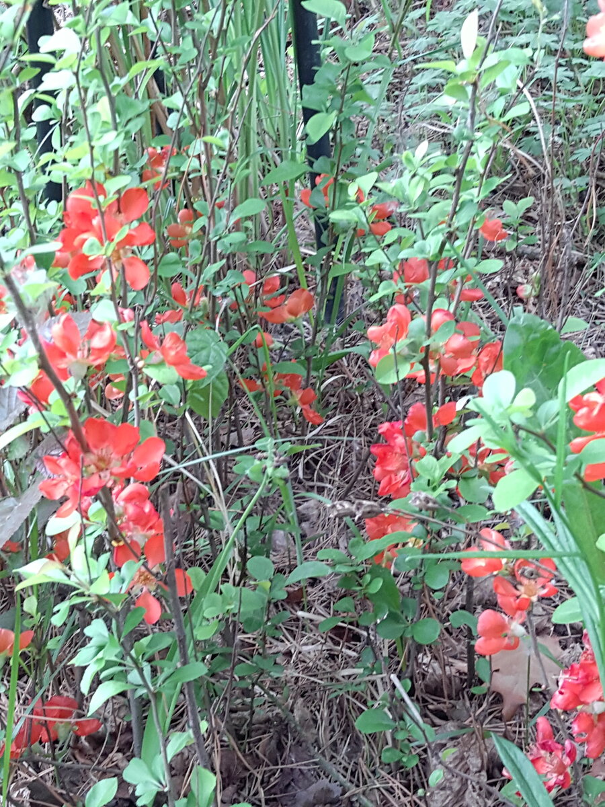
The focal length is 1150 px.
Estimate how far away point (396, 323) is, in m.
0.827
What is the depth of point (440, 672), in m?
0.999
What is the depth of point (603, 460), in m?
0.646
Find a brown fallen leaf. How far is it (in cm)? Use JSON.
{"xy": [523, 672], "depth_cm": 98.8}
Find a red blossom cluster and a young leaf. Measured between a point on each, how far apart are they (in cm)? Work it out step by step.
Red blossom cluster: at (400, 469), depth ≈ 91.3 cm
Young leaf: at (469, 33), depth ≈ 77.5 cm
Difference across the image ≈ 30.3 cm
Depth difference = 91.3 - 77.5 = 13.8 cm
Total distance = √(difference across the image² + depth difference²) = √(30.3² + 13.8²) = 33.3 cm
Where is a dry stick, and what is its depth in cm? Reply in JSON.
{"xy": [181, 631], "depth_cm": 76.7}
